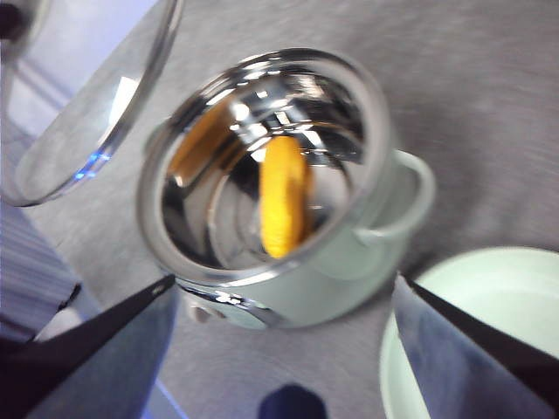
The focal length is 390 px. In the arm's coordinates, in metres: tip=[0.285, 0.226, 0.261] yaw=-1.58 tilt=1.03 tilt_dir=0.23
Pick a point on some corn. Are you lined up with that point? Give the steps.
Corn: at (284, 195)
Where the gripper would land if lowered straight down: (390, 399)
Gap right in the picture ≈ -0.063 m
Gap up in the picture ≈ 0.164 m
Picture right, in the arm's axes = (cos(yaw), sin(yaw)) = (cos(-1.58), sin(-1.58)) = (-0.009, -1.000)
Picture up, in the arm's axes = (-sin(yaw), cos(yaw)) = (1.000, -0.009)
Move = gap right × picture right + gap up × picture up = -0.063 × (-0.009, -1.000) + 0.164 × (1.000, -0.009) = (0.165, 0.062) m
Goal = tip + move = (0.285, 0.226) + (0.165, 0.062) = (0.450, 0.288) m
Distance to move = √(0.165² + 0.062²) = 0.176 m
Lined up (within 0.02 m)? 0.176 ≥ 0.02, so no
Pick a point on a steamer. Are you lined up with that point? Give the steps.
Steamer: at (288, 263)
Where the gripper would land if lowered straight down: (390, 399)
Gap right in the picture ≈ -0.042 m
Gap up in the picture ≈ 0.071 m
Picture right, in the arm's axes = (cos(yaw), sin(yaw)) = (cos(-1.58), sin(-1.58)) = (-0.009, -1.000)
Picture up, in the arm's axes = (-sin(yaw), cos(yaw)) = (1.000, -0.009)
Move = gap right × picture right + gap up × picture up = -0.042 × (-0.009, -1.000) + 0.071 × (1.000, -0.009) = (0.071, 0.041) m
Goal = tip + move = (0.285, 0.226) + (0.071, 0.041) = (0.356, 0.267) m
Distance to move = √(0.071² + 0.041²) = 0.082 m
Lined up (within 0.02 m)? 0.082 ≥ 0.02, so no
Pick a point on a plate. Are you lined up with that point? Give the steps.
Plate: at (511, 292)
Where the gripper would land if lowered straight down: (390, 399)
Gap right in the picture ≈ 0.107 m
Gap up in the picture ≈ 0.075 m
Picture right, in the arm's axes = (cos(yaw), sin(yaw)) = (cos(-1.58), sin(-1.58)) = (-0.009, -1.000)
Picture up, in the arm's axes = (-sin(yaw), cos(yaw)) = (1.000, -0.009)
Move = gap right × picture right + gap up × picture up = 0.107 × (-0.009, -1.000) + 0.075 × (1.000, -0.009) = (0.074, -0.108) m
Goal = tip + move = (0.285, 0.226) + (0.074, -0.108) = (0.359, 0.118) m
Distance to move = √(0.074² + (-0.108)²) = 0.131 m
Lined up (within 0.02 m)? 0.131 ≥ 0.02, so no
